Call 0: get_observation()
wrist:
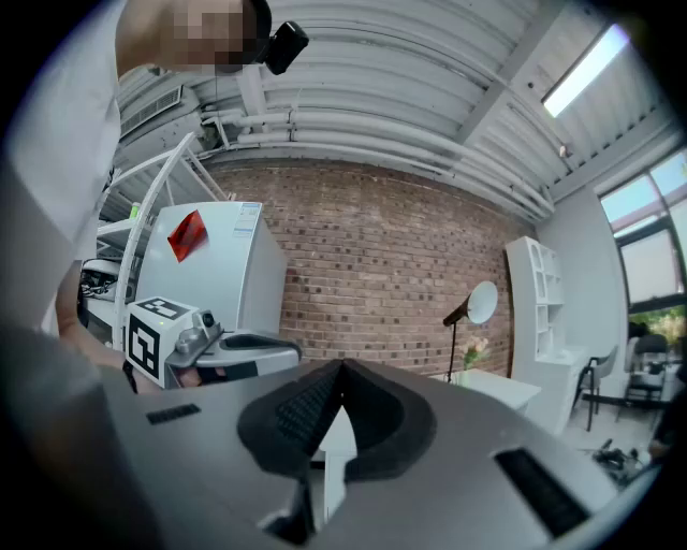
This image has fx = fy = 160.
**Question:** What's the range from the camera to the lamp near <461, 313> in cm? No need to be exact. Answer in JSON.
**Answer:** {"answer_cm": 57}

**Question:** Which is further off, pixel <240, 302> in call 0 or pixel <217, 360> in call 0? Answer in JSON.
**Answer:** {"answer": "pixel <240, 302> in call 0"}

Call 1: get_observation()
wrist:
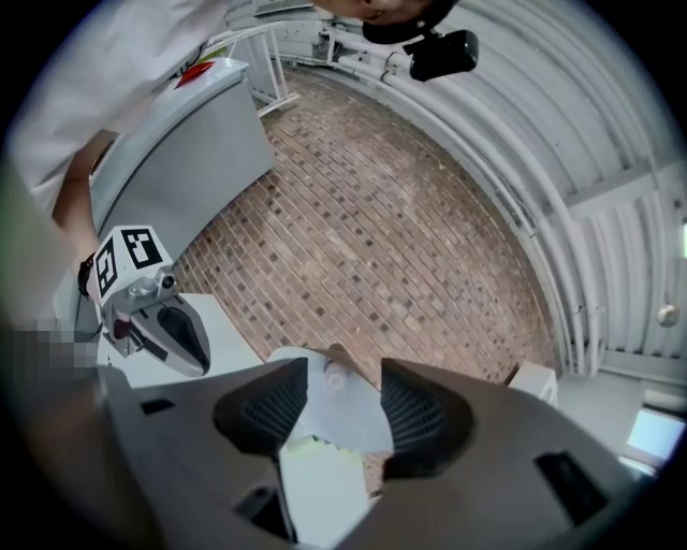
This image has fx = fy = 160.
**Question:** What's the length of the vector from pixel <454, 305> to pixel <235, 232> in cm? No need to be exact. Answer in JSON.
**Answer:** {"answer_cm": 130}

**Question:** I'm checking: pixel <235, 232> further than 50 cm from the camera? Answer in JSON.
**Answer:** {"answer": true}

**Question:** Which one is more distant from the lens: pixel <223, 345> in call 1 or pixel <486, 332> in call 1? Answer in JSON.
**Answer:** {"answer": "pixel <486, 332> in call 1"}

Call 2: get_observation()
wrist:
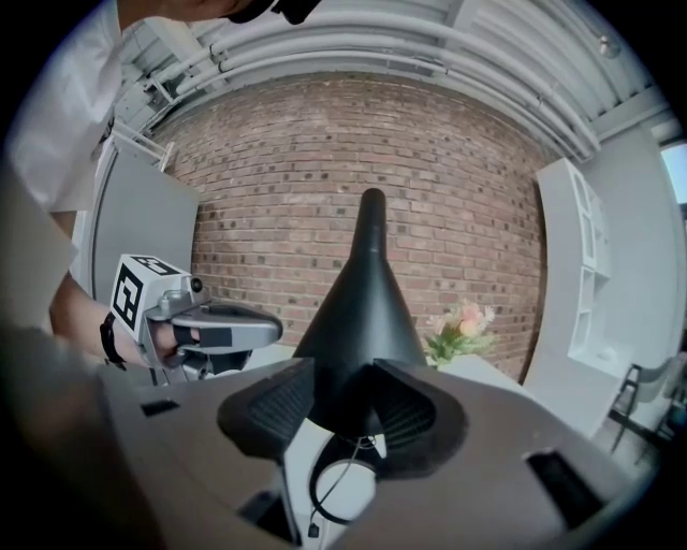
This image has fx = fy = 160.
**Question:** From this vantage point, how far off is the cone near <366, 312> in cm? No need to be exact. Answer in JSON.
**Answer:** {"answer_cm": 13}

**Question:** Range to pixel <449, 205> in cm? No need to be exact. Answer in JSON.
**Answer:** {"answer_cm": 69}

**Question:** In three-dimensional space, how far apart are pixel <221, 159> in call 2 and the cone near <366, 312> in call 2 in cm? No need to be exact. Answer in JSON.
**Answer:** {"answer_cm": 120}

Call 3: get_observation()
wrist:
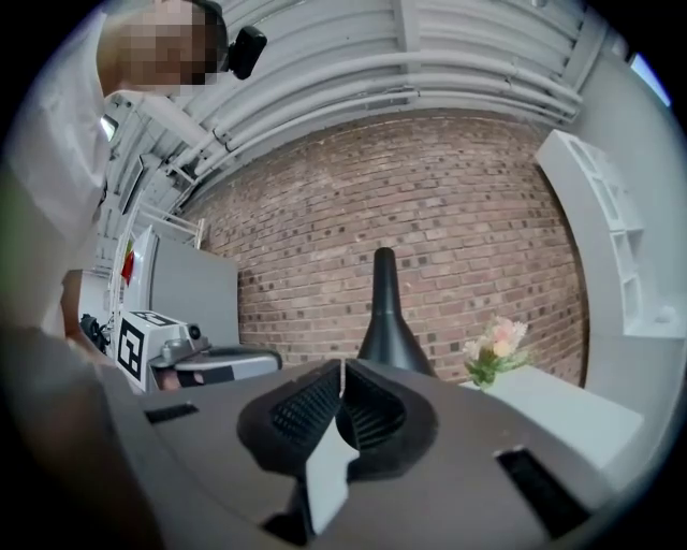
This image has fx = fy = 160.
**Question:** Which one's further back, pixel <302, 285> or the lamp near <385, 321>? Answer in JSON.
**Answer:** {"answer": "pixel <302, 285>"}

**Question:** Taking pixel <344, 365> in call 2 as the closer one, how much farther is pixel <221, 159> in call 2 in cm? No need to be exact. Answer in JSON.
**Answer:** {"answer_cm": 60}

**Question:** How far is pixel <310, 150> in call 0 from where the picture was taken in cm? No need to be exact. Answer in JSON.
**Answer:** {"answer_cm": 131}

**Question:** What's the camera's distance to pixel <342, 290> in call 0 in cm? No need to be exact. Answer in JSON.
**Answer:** {"answer_cm": 108}

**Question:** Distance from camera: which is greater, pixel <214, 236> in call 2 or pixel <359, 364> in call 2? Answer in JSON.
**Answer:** {"answer": "pixel <214, 236> in call 2"}

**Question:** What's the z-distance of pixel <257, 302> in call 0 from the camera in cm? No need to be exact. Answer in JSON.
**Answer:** {"answer_cm": 57}

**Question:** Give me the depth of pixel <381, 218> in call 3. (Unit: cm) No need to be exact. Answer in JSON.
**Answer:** {"answer_cm": 80}

